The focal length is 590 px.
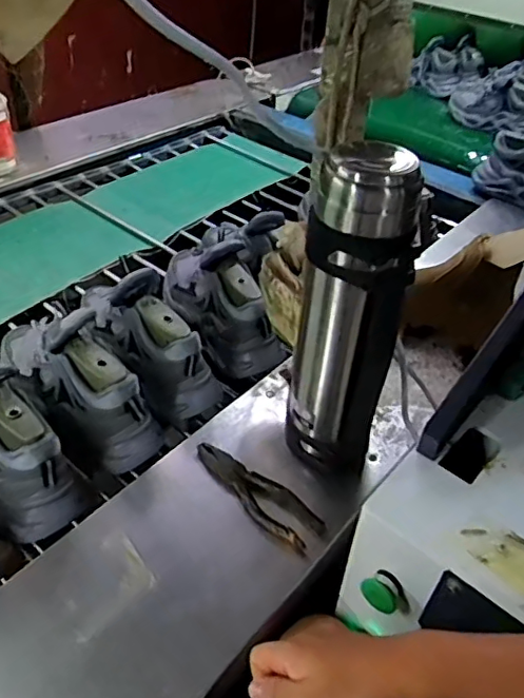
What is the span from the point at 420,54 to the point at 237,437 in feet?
7.165

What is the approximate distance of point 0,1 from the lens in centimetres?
29.9

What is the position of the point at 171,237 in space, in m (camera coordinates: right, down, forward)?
(-0.205, -0.252, 1.340)

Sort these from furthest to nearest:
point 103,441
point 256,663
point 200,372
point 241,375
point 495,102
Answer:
point 495,102
point 241,375
point 200,372
point 103,441
point 256,663

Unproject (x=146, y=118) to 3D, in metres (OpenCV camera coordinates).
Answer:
(-0.330, -0.656, 1.675)

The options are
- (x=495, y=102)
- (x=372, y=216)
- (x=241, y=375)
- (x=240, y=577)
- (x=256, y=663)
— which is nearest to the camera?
(x=256, y=663)

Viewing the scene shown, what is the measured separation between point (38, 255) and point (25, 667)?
0.820 meters

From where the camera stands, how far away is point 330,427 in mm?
741

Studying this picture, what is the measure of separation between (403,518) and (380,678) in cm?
15.1

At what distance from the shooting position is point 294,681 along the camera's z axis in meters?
0.466

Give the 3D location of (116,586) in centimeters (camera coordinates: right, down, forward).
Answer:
(-15.7, 25.7, 65.6)

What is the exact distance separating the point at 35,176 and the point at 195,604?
117.3 centimetres

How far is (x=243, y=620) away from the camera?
2.121 ft

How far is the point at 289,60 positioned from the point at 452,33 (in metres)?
0.688

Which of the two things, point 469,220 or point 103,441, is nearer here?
point 103,441

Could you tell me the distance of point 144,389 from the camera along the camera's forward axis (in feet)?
2.880

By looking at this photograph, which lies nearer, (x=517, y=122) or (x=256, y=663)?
(x=256, y=663)

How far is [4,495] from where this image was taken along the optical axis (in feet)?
2.328

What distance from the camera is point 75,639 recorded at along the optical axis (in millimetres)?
612

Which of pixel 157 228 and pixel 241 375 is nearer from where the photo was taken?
pixel 241 375

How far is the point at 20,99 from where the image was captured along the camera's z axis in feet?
5.806

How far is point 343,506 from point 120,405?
0.321 m

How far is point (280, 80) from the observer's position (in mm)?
2580
